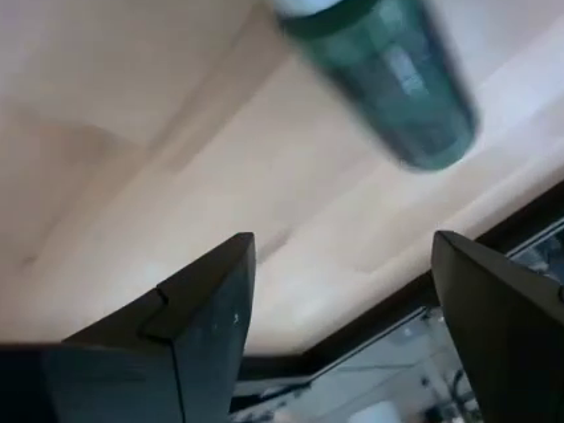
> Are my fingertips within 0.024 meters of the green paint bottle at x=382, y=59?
no
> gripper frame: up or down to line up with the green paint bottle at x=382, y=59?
up
